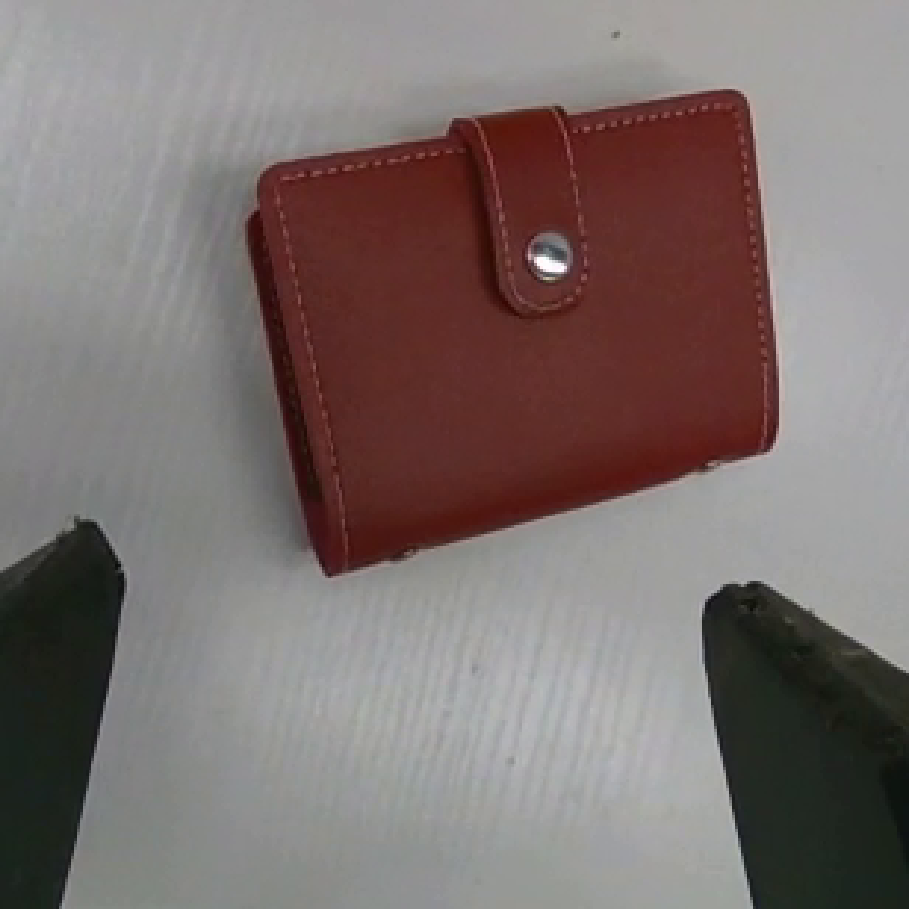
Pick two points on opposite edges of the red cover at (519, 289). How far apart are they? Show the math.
Physical span ≈ 7.7 cm
Opposite edges: (479, 120), (572, 504)
Span in pixels = √((572 - 479)² + (504 - 120)²) = 395 px
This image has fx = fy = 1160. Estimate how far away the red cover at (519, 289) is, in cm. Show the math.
Depth = focal length × physical span / span in pixels = 1160 × 7.7 / 395 = 22.6 cm
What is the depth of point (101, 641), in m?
0.149
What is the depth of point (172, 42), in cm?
21.2
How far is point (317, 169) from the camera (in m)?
0.205
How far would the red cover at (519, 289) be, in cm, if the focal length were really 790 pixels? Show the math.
Depth = focal length × physical span / span in pixels = 790 × 7.7 / 395 = 15.4 cm
